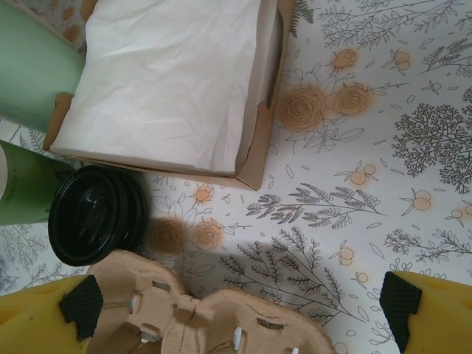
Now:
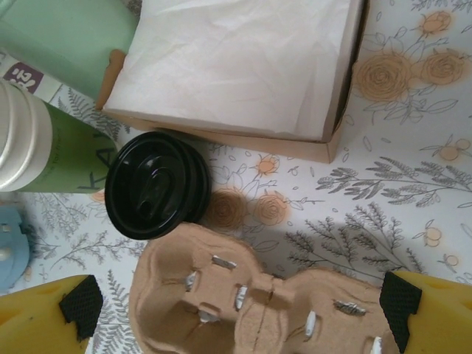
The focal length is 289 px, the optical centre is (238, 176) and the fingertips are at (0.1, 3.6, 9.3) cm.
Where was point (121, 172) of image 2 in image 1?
[64, 203]
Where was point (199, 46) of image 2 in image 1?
[135, 87]
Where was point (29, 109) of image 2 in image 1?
out of view
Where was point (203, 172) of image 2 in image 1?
[137, 203]
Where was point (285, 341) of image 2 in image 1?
out of view
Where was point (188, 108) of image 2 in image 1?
[125, 145]
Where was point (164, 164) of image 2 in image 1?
[103, 194]
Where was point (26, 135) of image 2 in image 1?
out of view
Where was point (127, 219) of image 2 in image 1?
[68, 248]
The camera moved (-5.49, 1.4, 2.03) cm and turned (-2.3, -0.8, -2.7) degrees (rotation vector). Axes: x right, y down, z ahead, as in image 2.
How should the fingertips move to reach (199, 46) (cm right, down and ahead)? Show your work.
Match in image 1: (135, 87)
Lens distortion: small
Corrected for the turn = (135, 87) rotated by (2.3, 0.8, 2.7) degrees = (143, 70)
Shift in x = 143 - 199 = -56 px
Pixels from centre = 143 - 238 = -95 px
Depth = (focal length · move right - pixels from centre · move ahead) / shift = (289 · (-5.49) - (-95) · 2.03) / (-56) = (-1586.61 - (-192.85)) / (-56) = -1393.76 / (-56) = 24.9 cm
Right of the camera ≈ -3.4 cm
Down from the camera ≈ -11.4 cm
Offset = (right, down, depth) - fingertips = (-3.4, -11.4, 24.9) - (0.1, 3.6, 9.3) = (-3.5, -15.0, 15.6) cm
Between the fingers? no
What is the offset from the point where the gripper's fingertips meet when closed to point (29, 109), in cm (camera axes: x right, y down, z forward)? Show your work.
Match in image 1: out of view, so can't triangulate
Depth ≈ 20.0 cm
Right of the camera ≈ -14.7 cm
Down from the camera ≈ -4.7 cm
Offset = (right, down, depth) - fingertips = (-14.7, -4.7, 20.0) - (0.1, 3.6, 9.3) = (-14.8, -8.3, 10.7) cm
Between the fingers? no
